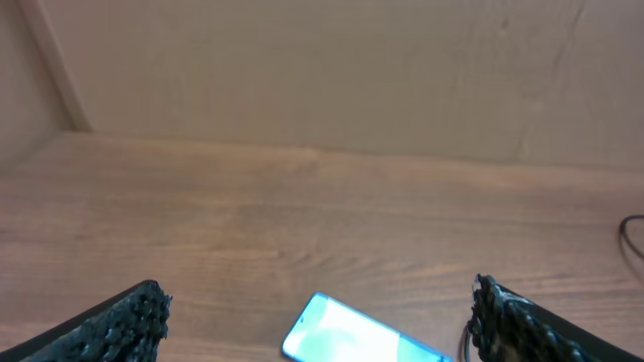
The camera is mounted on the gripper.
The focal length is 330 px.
To point the jaws dead-on at the phone located at <334, 335>, how much should they move horizontally and vertically in the end effector's frame?
Right: 1.2cm / down: 21.4cm

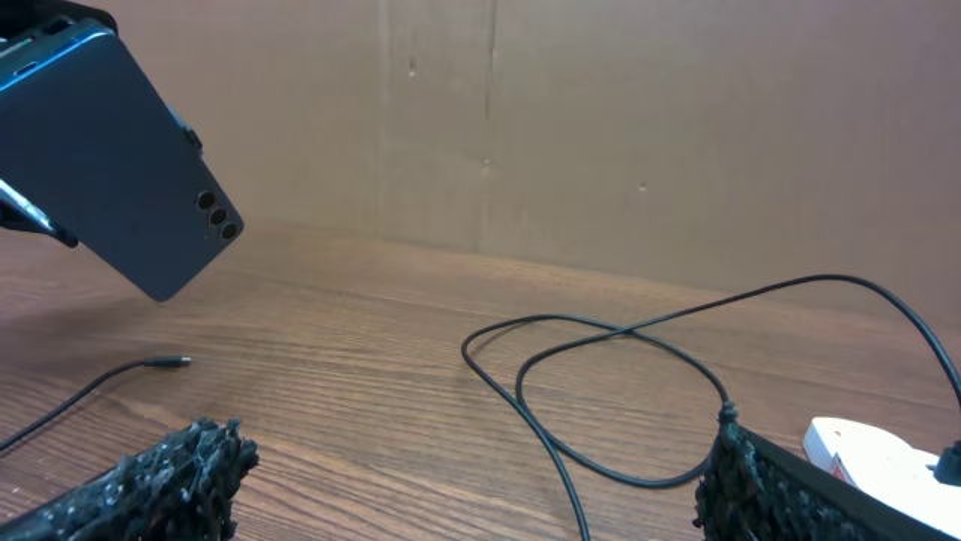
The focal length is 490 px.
To point the jaws dead-on at the phone located at <105, 170>, how much should they move horizontally and vertically in the end effector's frame?
Left: 18.7cm / up: 1.5cm

